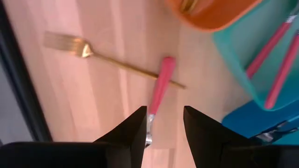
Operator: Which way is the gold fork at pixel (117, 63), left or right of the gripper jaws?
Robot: left
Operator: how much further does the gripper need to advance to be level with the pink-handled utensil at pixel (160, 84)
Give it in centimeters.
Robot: 12.3 cm
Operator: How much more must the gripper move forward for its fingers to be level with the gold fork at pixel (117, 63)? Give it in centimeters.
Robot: 13.2 cm
